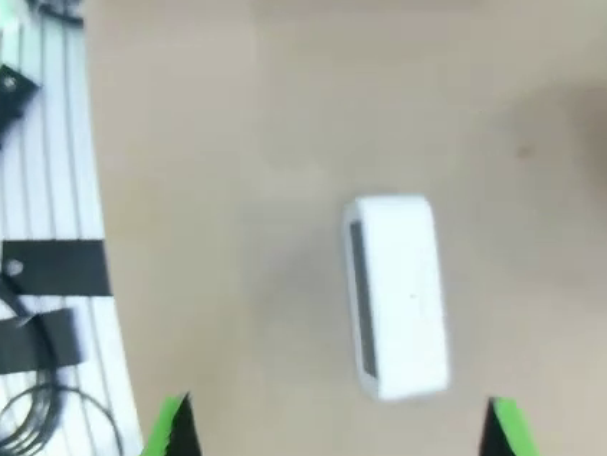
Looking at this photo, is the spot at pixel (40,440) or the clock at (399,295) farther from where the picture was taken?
the spot at pixel (40,440)

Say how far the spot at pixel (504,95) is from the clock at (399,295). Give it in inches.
8.9 in

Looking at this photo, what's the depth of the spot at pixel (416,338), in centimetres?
32.5 cm

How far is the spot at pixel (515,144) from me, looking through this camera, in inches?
16.9 in

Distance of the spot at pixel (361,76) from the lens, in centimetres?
42.2 cm

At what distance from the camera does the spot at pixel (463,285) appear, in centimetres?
40.6 cm

